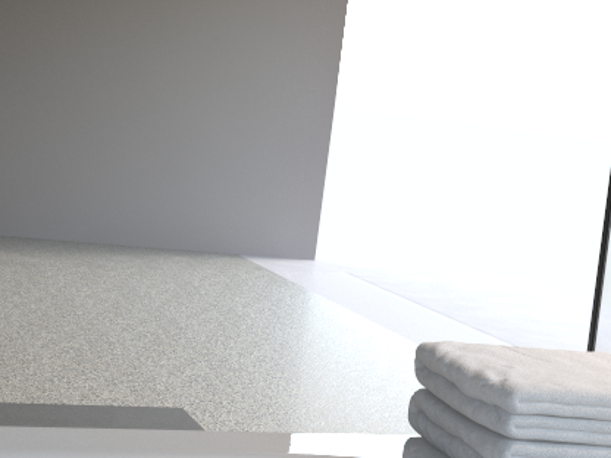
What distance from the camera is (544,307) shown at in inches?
280

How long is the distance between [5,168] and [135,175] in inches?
28.7

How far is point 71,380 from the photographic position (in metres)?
4.08

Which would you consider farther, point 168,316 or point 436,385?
point 168,316

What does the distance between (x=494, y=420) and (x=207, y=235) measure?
6197 millimetres

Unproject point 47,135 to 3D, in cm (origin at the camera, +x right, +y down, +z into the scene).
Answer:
(-143, -52, 730)

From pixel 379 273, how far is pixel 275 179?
2.75ft

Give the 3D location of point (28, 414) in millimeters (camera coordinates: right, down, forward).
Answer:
(-747, 498, 3624)

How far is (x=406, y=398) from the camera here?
4396 millimetres

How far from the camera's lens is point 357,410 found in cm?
414

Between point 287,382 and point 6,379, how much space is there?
3.08 feet

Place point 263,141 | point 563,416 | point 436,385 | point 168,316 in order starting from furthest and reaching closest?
1. point 263,141
2. point 168,316
3. point 436,385
4. point 563,416

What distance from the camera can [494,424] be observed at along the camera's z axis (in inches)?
61.4

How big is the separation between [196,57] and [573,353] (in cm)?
591

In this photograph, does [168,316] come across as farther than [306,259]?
No

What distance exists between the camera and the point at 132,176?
750 cm

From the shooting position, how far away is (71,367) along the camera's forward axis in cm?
426

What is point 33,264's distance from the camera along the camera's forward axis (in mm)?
6354

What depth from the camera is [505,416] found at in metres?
1.54

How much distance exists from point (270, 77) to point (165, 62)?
0.65 m

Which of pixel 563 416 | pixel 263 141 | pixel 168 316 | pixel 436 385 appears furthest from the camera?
pixel 263 141

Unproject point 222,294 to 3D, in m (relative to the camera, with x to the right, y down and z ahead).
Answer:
(-0.39, 0.30, 6.17)

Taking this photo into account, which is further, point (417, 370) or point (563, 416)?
point (417, 370)
